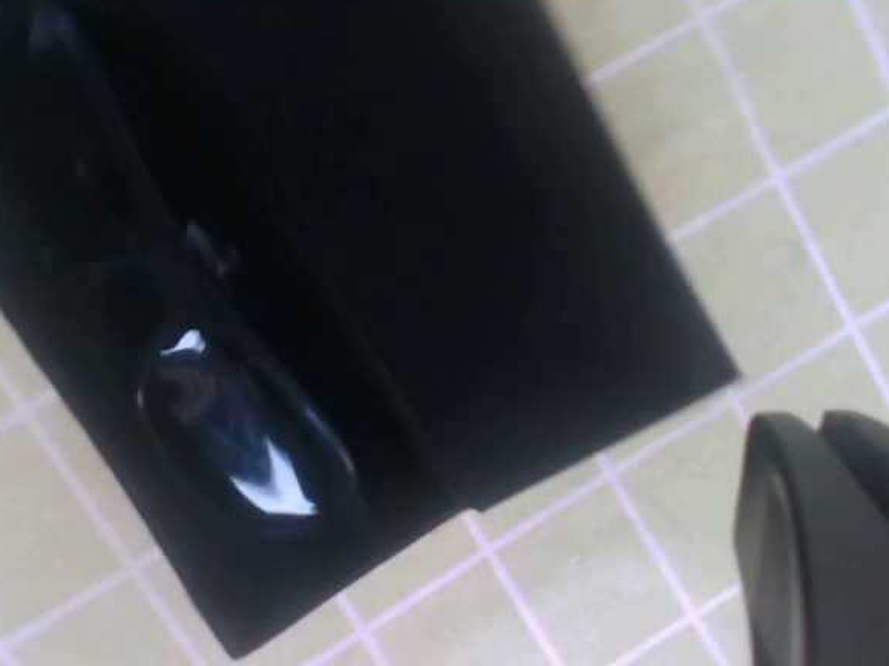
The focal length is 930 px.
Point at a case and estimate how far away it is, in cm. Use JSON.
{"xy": [485, 270], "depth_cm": 19.3}
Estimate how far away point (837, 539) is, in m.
0.082
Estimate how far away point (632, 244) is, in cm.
19.7
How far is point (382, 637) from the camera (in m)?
0.255
